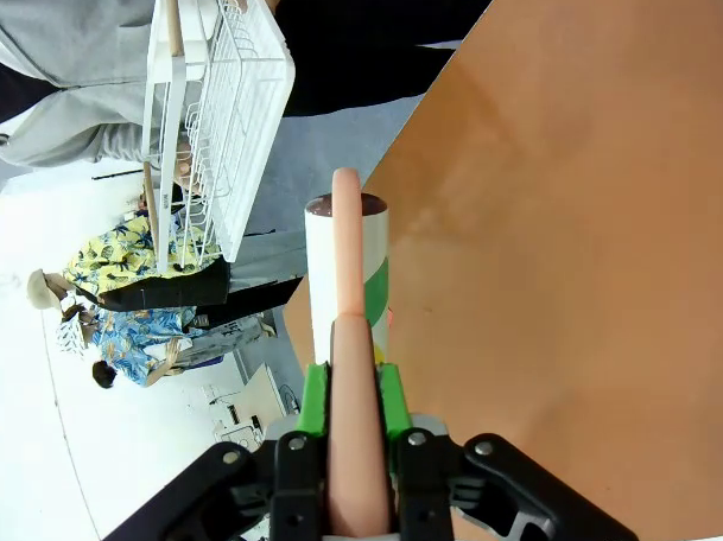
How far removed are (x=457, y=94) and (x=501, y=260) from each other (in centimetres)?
20.4

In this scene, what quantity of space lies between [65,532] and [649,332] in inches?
248.73

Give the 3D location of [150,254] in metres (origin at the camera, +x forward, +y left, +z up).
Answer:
(1.777, 0.941, 0.074)

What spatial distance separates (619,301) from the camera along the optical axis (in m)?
0.352

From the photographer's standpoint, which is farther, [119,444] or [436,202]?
[119,444]

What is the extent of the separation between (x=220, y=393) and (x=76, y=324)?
3519mm

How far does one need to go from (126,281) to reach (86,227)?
3.896 meters

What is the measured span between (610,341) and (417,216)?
0.317 meters

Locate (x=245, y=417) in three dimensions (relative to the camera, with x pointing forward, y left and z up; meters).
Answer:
(2.561, 0.735, -0.920)

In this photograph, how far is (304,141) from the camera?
3.119 metres

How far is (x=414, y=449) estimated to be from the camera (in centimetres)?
11.3

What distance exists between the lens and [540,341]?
1.452ft

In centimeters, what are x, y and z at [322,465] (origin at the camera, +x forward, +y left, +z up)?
(11.7, 1.1, -5.6)

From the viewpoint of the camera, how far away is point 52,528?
3743mm

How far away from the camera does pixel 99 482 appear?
174.00 inches

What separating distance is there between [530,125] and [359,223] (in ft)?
0.976

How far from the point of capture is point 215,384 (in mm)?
5417

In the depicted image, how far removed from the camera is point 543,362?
0.443 metres

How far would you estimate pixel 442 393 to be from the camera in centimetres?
61.4

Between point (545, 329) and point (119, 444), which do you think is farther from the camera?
point (119, 444)

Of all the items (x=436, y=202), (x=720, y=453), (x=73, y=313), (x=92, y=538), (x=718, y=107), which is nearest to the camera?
(x=718, y=107)

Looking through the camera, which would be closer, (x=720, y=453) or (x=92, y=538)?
(x=720, y=453)

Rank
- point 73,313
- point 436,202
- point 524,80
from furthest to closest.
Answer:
1. point 73,313
2. point 436,202
3. point 524,80
